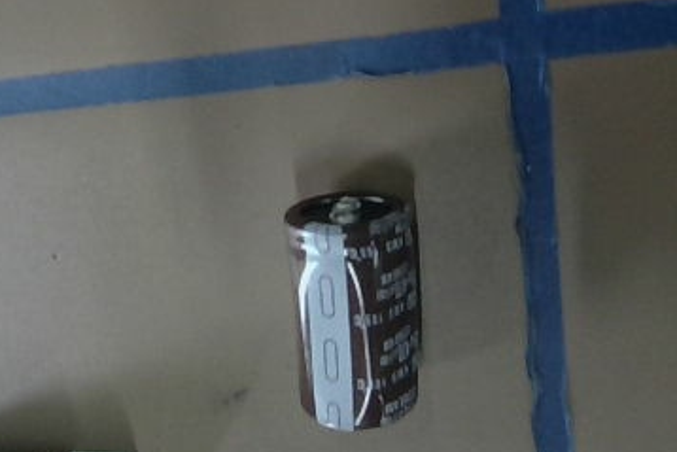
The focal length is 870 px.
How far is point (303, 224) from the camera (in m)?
0.202
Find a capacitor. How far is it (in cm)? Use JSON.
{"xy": [354, 244], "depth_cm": 19.5}
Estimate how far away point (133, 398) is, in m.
0.256
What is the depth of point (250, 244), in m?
0.232
